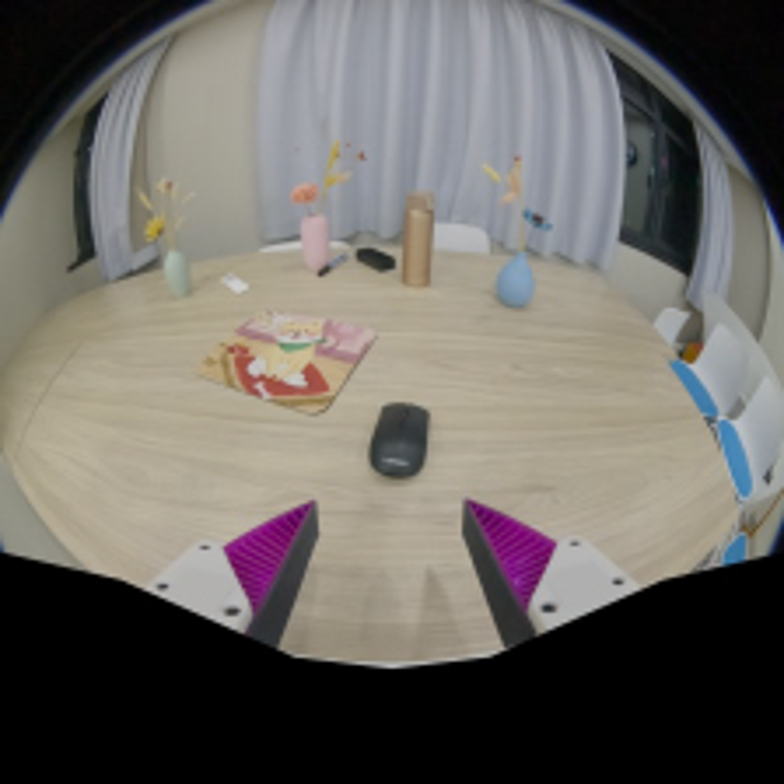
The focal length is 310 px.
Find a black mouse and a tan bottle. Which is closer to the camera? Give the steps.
Black mouse: at (397, 446), depth: about 30.9 cm
Tan bottle: at (418, 236), depth: about 58.1 cm
Compare the depths: 30.9 < 58.1
Closer to the camera: black mouse
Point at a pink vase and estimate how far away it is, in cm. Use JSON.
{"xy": [313, 229], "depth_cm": 64.0}
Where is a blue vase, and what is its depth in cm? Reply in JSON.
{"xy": [516, 285], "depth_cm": 56.9}
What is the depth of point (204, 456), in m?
0.316
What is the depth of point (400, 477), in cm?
31.4
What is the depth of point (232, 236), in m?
1.196
